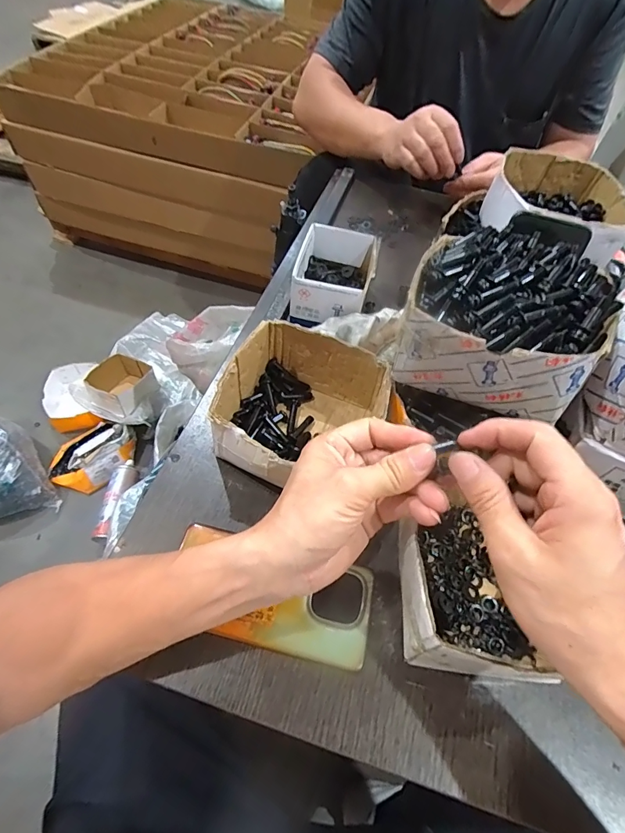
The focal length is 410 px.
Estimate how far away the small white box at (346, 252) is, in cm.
51.9
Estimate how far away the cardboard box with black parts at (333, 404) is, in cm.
39.3
